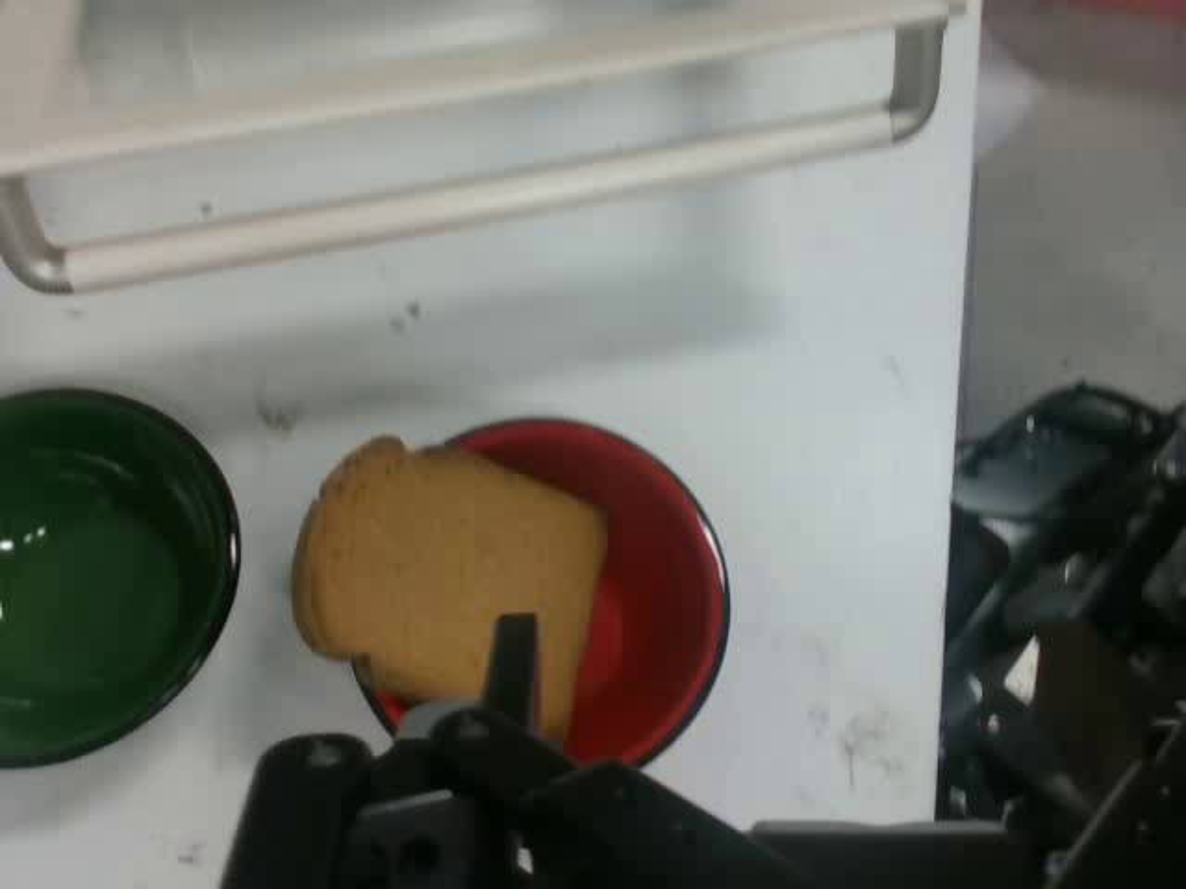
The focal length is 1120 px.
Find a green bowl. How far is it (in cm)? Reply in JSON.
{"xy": [100, 576], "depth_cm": 51.4}
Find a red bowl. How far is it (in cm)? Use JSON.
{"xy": [658, 602], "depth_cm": 51.9}
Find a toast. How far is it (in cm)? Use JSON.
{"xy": [447, 591], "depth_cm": 46.5}
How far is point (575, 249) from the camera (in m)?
0.592
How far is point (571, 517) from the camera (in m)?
0.500
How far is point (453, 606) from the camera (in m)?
0.465
